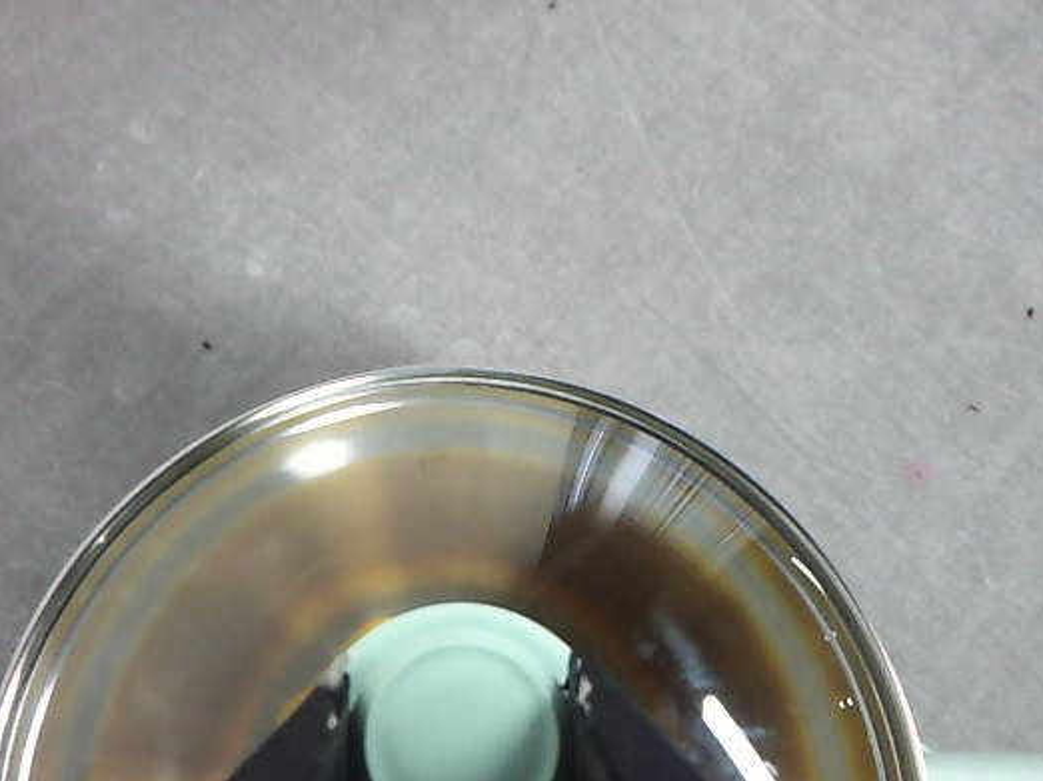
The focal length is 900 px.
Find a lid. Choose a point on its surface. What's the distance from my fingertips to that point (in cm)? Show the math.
Where the fingertips would meet: pixel (468, 698), depth ~ 12.3 cm
Lid: pixel (362, 500), depth ~ 18.2 cm
Forward = object depth - fingertip depth = 18.2 - 12.3 = 5.9 cm
Right of the fingertips ~ -2.1 cm
Down from the fingertips ~ -2.6 cm
Straight-line distance = sqrt(forward**2 + right**2 + down**2) = sqrt(5.9**2 + (-2.1)**2 + (-2.6)**2) = 6.8 cm
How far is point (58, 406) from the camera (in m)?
0.343
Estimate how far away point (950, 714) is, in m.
0.308
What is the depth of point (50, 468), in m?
0.334
